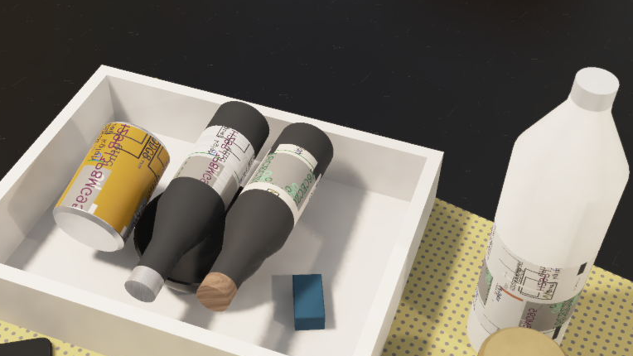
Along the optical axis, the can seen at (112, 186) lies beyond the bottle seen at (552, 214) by 6 in.
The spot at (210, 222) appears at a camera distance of 31 in.
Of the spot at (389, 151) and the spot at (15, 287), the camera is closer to the spot at (15, 287).
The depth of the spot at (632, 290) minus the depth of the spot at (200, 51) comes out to -59 in.
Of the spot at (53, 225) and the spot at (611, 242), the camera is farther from the spot at (611, 242).
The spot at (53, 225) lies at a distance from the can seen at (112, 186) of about 5 in.
